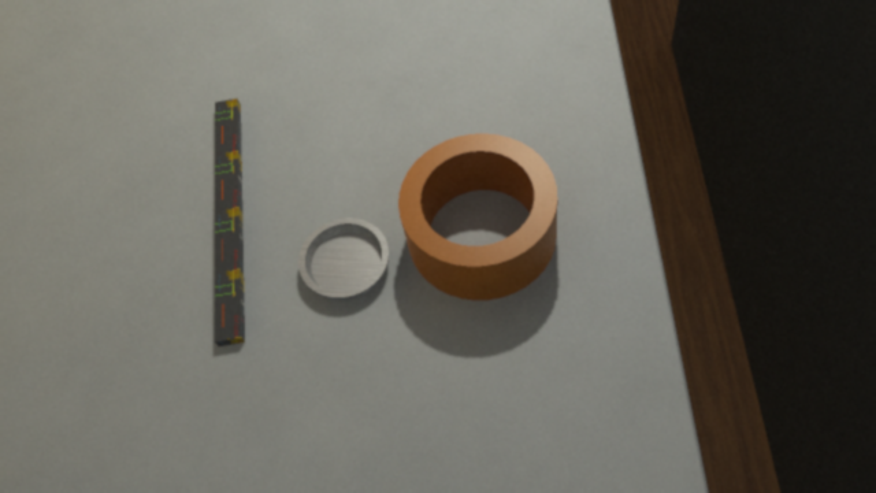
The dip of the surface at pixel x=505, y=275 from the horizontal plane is 90°.
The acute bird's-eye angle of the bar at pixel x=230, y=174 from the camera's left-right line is 82°.
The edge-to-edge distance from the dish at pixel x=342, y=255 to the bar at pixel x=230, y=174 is 4.3 centimetres.
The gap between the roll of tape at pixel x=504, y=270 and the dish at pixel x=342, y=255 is 1.4 centimetres.
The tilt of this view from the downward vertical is 31°.
